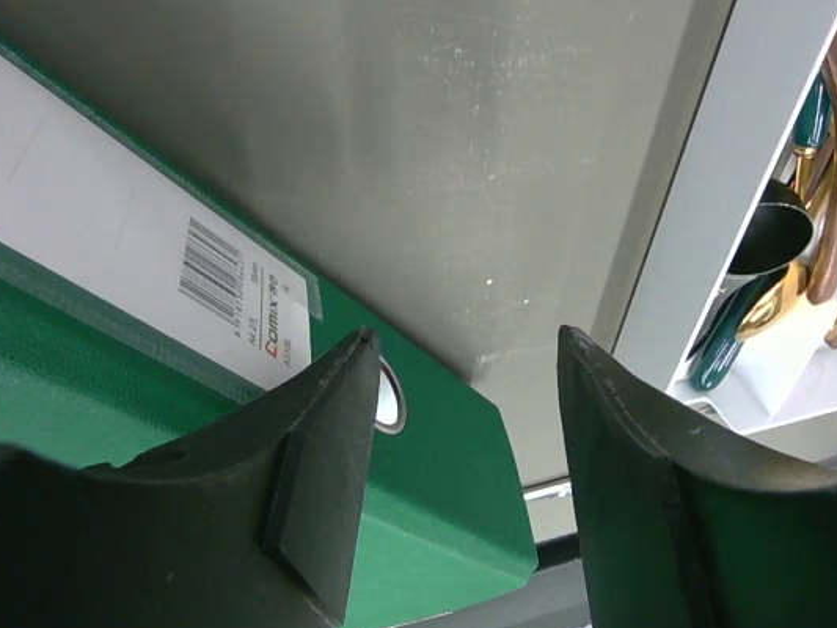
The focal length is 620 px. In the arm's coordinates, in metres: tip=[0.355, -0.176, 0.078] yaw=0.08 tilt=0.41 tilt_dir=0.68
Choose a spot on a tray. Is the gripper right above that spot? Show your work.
Tray: pixel (735, 123)
Spot straight below the gripper: (402, 215)
Error right in the picture ~ 0.103 m
Error up in the picture ~ 0.025 m
Picture right, in the arm's axes = (cos(yaw), sin(yaw)) = (cos(0.08), sin(0.08)) = (0.997, 0.080)
Picture up, in the arm's axes = (-sin(yaw), cos(yaw)) = (-0.080, 0.997)
Move = error right * picture right + error up * picture up = 0.103 * (0.997, 0.080) + 0.025 * (-0.080, 0.997) = (0.101, 0.033) m
New position = tip + move = (0.355, -0.176) + (0.101, 0.033) = (0.456, -0.143) m
Length of the move = sqrt(0.101**2 + 0.033**2) = 0.106 m
Lined up (within 0.02 m)? 0.106 >= 0.02, so no
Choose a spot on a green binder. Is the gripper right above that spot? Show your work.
Green binder: pixel (440, 512)
Spot straight below the gripper: (402, 215)
Error right in the picture ~ -0.011 m, ignoring height (the point only appears right of the landing spot because of the viewpoint)
Error up in the picture ~ -0.053 m
Picture right, in the arm's axes = (cos(yaw), sin(yaw)) = (cos(0.08), sin(0.08)) = (0.997, 0.080)
Picture up, in the arm's axes = (-sin(yaw), cos(yaw)) = (-0.080, 0.997)
Move = error right * picture right + error up * picture up = -0.011 * (0.997, 0.080) + (-0.053) * (-0.080, 0.997) = (-0.007, -0.054) m
New position = tip + move = (0.355, -0.176) + (-0.007, -0.054) = (0.348, -0.230) m
Length of the move = sqrt((-0.007)**2 + (-0.054)**2) = 0.054 m
Lined up (within 0.02 m)? 0.054 >= 0.02, so no
